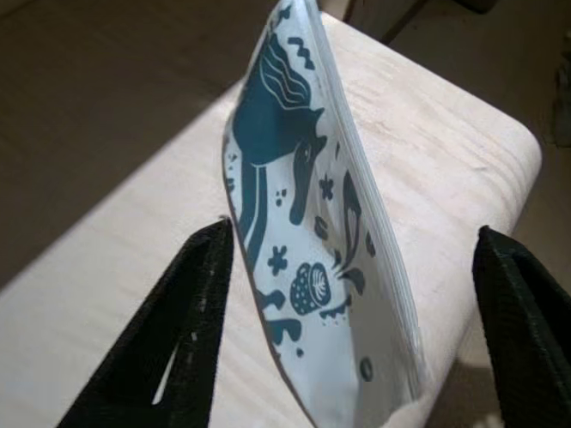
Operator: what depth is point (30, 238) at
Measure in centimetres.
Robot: Somewhere near 29.5 centimetres.
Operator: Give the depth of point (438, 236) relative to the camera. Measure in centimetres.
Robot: It's roughly 34.2 centimetres from the lens.
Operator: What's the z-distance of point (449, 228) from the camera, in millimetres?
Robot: Estimated at 347 millimetres.
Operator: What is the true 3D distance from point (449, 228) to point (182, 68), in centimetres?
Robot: approx 21.2 centimetres
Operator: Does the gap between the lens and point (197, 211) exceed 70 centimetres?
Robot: No.
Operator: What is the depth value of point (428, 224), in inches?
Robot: The depth is 13.6 inches.
